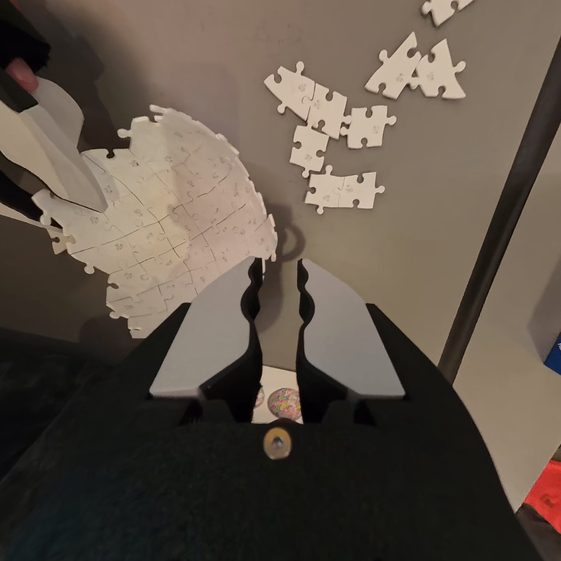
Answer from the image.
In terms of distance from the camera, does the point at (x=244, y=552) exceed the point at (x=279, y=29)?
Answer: no
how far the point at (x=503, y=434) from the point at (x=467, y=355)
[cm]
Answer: about 13.3 centimetres
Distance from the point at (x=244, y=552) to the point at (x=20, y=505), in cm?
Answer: about 24.8 centimetres
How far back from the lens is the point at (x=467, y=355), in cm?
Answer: about 25.1 centimetres
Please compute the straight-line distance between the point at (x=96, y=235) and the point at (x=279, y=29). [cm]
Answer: about 19.3 centimetres
